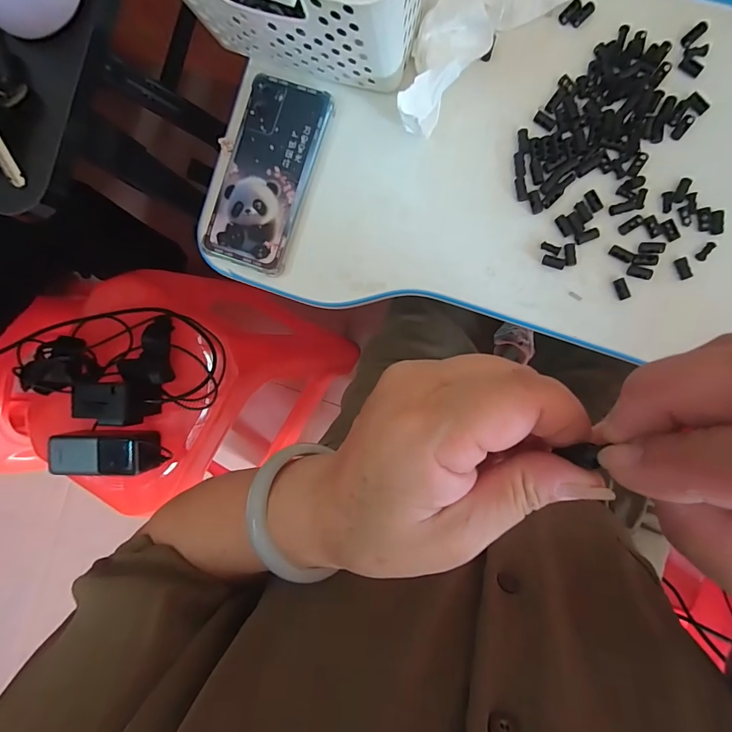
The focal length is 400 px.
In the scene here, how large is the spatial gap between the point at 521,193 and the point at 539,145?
43 mm

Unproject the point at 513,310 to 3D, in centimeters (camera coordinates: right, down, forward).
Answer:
(13.2, -4.9, 33.8)

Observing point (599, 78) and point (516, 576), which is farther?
point (599, 78)

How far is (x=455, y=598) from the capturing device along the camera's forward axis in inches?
8.36

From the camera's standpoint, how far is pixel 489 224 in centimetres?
34.2

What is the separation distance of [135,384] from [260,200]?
0.344m

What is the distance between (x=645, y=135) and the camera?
31.5 centimetres

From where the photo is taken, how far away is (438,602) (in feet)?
0.685

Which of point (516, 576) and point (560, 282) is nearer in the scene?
point (516, 576)

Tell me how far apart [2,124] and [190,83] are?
22.5 cm

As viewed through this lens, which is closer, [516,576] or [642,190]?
[516,576]

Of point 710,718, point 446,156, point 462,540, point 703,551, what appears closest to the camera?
point 703,551

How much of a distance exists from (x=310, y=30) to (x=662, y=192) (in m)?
0.308

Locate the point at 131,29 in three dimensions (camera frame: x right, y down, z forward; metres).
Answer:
(-0.229, -0.335, 0.425)

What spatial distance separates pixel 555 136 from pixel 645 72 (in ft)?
0.293

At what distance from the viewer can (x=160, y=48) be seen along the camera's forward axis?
0.447 meters

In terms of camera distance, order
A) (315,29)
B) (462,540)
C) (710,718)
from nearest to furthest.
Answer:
(462,540) < (710,718) < (315,29)

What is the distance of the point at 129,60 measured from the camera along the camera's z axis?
43.6 centimetres

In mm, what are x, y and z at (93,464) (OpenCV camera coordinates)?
(-365, 134, 577)

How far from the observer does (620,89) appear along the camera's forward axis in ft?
1.046

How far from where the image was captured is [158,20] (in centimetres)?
43.2

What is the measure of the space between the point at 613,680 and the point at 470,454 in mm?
176

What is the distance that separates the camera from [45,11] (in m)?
0.303
